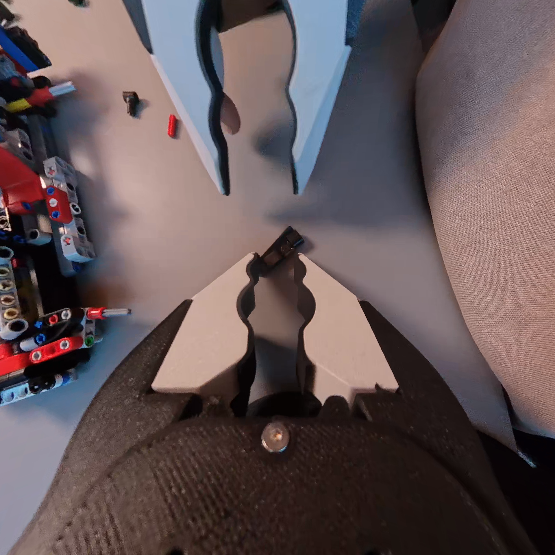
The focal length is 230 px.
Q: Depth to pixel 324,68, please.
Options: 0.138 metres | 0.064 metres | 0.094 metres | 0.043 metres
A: 0.094 metres
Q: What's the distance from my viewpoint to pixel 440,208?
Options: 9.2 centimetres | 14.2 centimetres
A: 14.2 centimetres
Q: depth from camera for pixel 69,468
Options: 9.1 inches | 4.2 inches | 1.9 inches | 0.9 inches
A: 1.9 inches
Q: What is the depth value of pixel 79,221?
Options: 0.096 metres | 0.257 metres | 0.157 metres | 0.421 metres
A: 0.157 metres
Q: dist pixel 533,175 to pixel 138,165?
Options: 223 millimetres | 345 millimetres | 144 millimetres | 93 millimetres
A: 223 millimetres
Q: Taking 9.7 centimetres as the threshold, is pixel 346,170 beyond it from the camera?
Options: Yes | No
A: Yes
